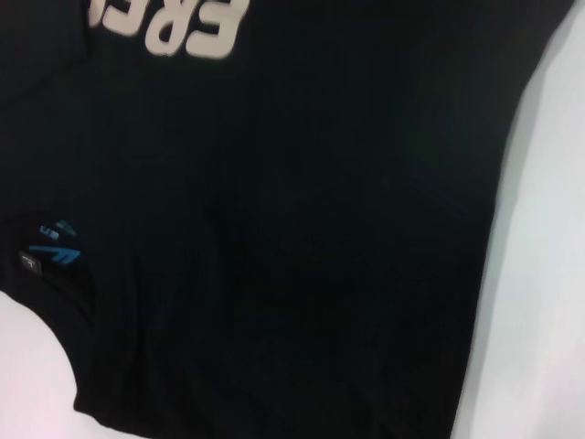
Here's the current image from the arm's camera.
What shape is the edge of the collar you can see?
Curved, like an arc

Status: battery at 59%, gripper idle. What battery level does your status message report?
The battery is at 59%.

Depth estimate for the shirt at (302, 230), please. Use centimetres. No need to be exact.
I'd estimate 27 cm.

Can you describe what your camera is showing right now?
A dark shirt with pale printed lettering and blue print inside its collar lies on a white surface.

